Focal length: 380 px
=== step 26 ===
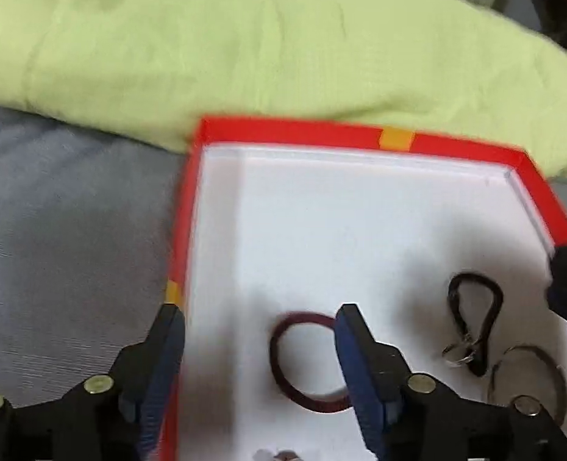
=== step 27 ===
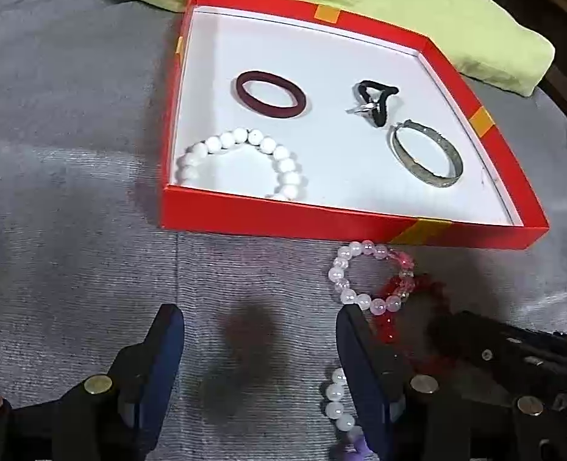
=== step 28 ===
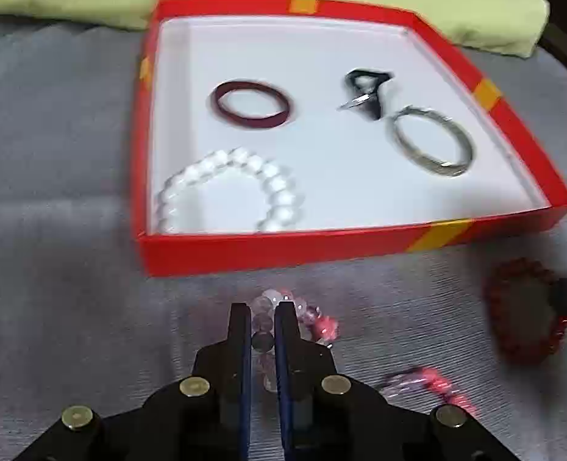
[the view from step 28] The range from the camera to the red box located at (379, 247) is 17 cm.
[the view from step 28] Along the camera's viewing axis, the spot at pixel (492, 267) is 19 cm out.
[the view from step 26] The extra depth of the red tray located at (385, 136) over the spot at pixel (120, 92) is 5 cm.
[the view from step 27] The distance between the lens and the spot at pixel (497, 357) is 13 cm.
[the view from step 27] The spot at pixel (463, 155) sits 29 cm from the camera.
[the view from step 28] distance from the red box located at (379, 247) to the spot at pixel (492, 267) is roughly 8 cm
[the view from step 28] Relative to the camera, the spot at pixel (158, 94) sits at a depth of 23 cm.
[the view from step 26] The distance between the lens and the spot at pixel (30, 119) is 24 cm.
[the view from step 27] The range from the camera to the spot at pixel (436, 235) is 20 cm.
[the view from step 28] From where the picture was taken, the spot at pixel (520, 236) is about 21 cm away.
